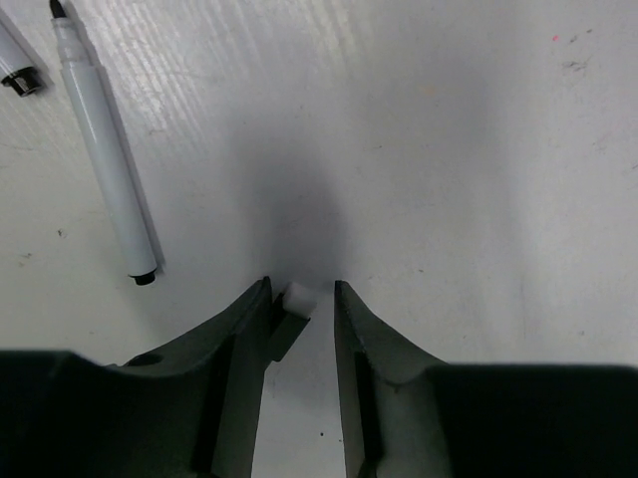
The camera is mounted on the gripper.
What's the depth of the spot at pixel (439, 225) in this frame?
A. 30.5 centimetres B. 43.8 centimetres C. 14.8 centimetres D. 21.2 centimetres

C

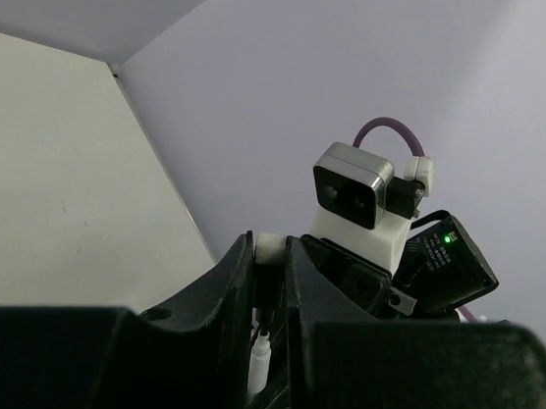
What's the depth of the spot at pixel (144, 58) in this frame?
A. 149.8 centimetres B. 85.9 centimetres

B

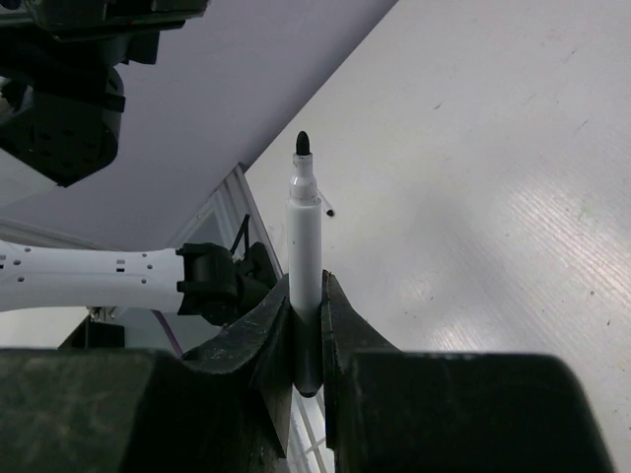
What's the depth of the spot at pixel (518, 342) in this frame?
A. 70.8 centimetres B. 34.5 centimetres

B

